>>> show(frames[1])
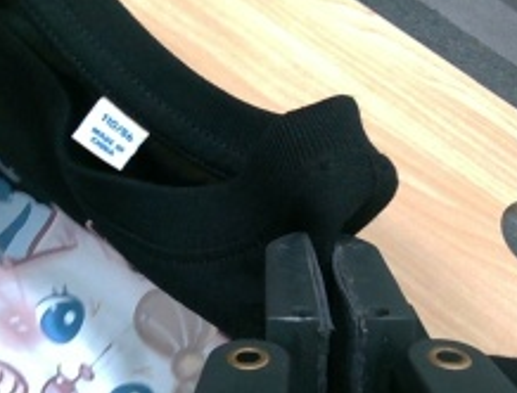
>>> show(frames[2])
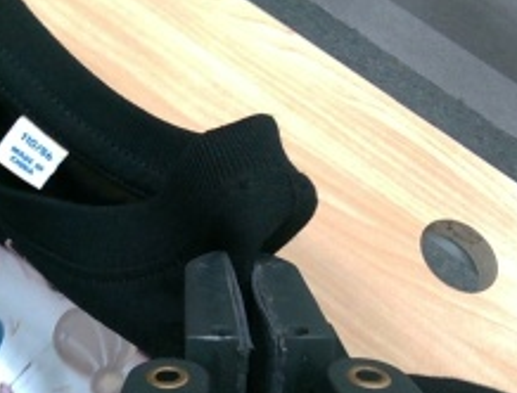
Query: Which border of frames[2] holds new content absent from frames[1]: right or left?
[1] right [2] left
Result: 1
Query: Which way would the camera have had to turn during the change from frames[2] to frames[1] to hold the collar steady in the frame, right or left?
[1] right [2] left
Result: 1
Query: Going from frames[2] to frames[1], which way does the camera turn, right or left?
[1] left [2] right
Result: 1
